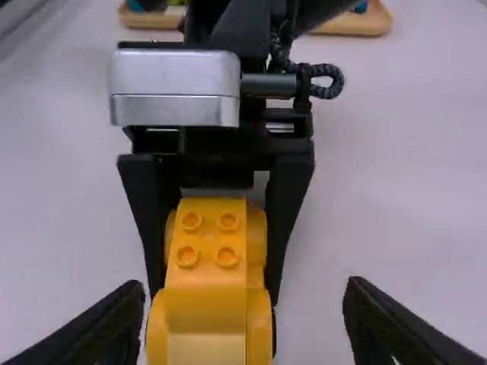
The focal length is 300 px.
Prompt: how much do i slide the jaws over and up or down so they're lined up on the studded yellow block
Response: Left by 0.014 m; down by 0.023 m

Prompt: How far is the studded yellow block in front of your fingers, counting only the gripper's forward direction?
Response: 0.010 m

